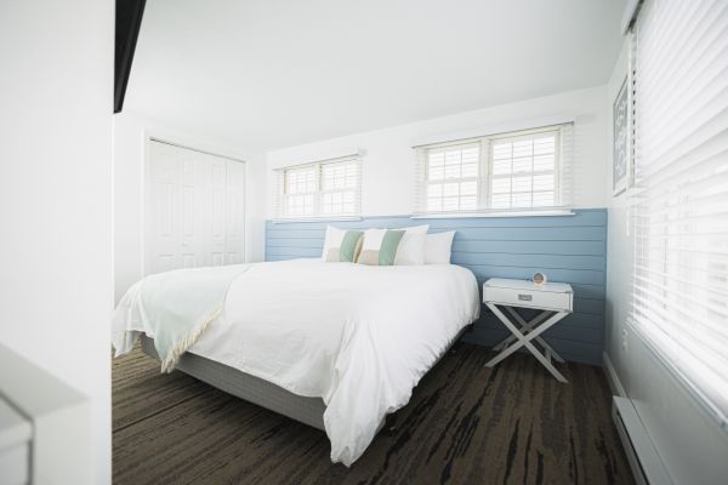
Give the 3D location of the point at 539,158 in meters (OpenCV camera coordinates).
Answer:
(1.60, -0.77, 2.91)

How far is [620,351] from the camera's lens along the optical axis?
201cm

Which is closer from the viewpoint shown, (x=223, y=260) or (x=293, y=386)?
(x=293, y=386)

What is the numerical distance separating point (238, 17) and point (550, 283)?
9.81 feet

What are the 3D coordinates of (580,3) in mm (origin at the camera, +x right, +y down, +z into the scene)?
(1189, -1316, 1747)

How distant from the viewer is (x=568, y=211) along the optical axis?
2.71m

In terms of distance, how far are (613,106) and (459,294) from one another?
1879mm

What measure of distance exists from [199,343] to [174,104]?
254cm

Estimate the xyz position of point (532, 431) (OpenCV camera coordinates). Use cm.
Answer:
(89, 100, 168)

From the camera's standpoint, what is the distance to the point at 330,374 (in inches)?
52.7

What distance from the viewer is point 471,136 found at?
3121 mm

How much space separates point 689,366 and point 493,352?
1.89 m

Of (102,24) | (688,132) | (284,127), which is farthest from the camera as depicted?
(284,127)

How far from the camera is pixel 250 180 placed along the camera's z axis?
4645 mm

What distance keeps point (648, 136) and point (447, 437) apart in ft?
5.88

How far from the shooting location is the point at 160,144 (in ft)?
12.0

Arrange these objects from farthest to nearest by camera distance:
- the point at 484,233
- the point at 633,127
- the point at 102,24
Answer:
the point at 484,233 > the point at 633,127 > the point at 102,24

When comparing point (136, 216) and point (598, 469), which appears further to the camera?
point (136, 216)

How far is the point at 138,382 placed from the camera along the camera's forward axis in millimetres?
2150

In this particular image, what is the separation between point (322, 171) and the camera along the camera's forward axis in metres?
4.35

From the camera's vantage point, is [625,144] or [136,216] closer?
[625,144]

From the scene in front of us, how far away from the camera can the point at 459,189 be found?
3270 millimetres

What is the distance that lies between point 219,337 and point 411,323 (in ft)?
3.43
